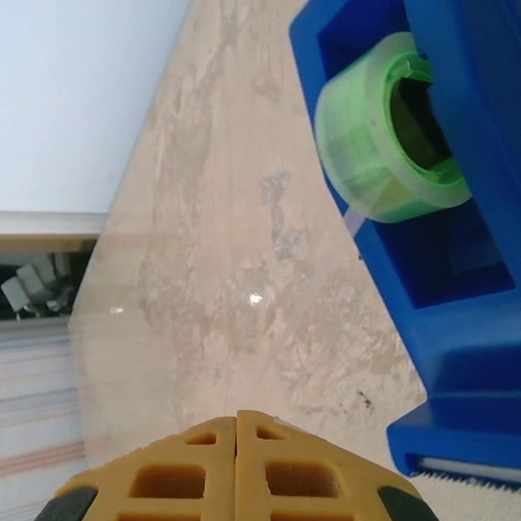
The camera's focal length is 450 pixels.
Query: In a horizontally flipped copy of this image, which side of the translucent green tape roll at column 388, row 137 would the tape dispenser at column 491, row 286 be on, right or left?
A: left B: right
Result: A
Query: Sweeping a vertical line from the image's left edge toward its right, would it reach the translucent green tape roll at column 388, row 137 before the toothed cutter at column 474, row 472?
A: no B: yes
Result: B
